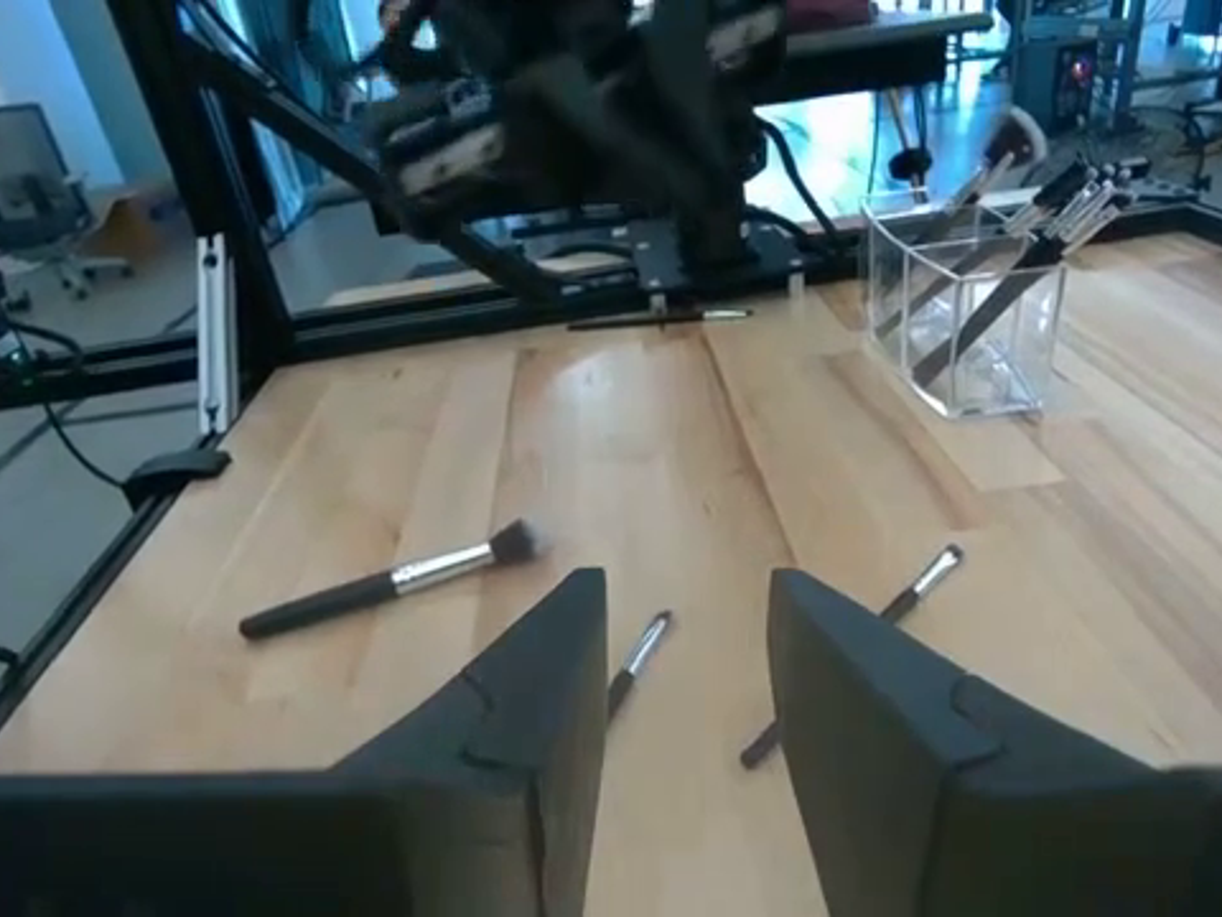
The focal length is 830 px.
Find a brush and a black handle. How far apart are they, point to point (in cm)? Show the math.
Brush: at (512, 546), depth ≈ 38.3 cm
Black handle: at (355, 597), depth ≈ 36.6 cm
Gap in the image plane ≈ 7.1 cm
Depth gap = 38.3 − 36.6 = 1.7 cm
Distance = √(gap in the image plane² + depth gap²) = √(7.1² + 1.7²) = 7.3 cm
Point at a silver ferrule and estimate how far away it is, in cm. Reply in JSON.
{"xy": [451, 564], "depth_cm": 37.8}
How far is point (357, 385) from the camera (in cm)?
59.3
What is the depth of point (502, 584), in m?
0.37
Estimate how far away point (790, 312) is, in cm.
59.9
